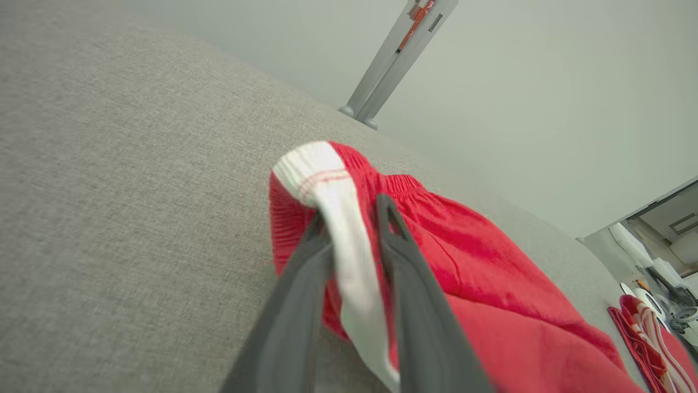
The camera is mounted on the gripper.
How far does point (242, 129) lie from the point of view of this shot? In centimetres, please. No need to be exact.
21 centimetres or so.
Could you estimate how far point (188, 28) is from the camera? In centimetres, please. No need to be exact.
53 centimetres from the camera.
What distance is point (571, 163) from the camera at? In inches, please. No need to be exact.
Approximately 29 inches.
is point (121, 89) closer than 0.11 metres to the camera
no
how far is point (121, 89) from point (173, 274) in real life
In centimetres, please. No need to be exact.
About 14 centimetres.
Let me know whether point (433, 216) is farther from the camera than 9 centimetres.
yes
